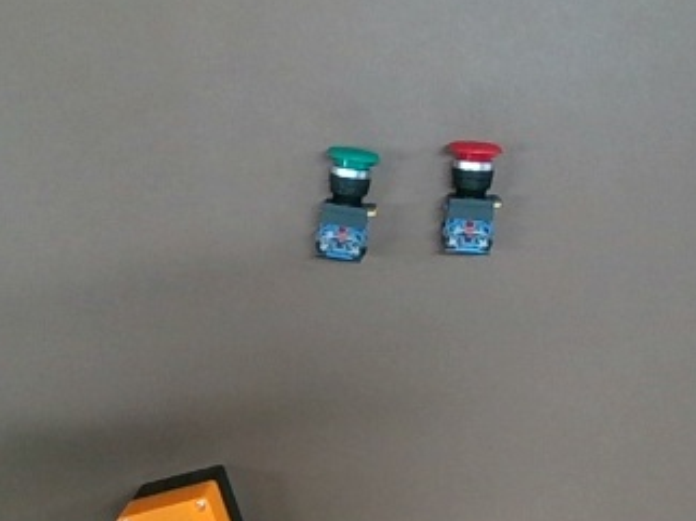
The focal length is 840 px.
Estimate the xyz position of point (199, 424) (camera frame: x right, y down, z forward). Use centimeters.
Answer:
(-11.7, 13.1, 66.5)

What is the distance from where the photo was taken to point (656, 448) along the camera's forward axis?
2.109ft

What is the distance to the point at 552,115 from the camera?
610 millimetres

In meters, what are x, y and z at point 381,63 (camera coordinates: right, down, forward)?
(0.025, -0.139, 0.613)

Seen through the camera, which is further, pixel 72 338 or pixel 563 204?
pixel 72 338

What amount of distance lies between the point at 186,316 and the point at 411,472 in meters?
0.216

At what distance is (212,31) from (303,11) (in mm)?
66

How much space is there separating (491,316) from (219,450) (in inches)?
9.51

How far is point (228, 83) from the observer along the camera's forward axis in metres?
0.622

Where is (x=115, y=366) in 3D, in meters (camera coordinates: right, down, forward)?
(-0.181, 0.084, 0.662)

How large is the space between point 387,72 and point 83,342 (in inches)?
12.24

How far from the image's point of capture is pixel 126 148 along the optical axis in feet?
2.081

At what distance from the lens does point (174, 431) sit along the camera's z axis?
667 mm

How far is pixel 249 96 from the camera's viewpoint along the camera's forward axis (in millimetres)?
623

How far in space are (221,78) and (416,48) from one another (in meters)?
0.141

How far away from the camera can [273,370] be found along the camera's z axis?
0.654 metres

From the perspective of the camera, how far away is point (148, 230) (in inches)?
25.32

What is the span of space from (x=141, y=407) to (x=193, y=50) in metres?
0.275

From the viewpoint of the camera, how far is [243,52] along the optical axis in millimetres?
618
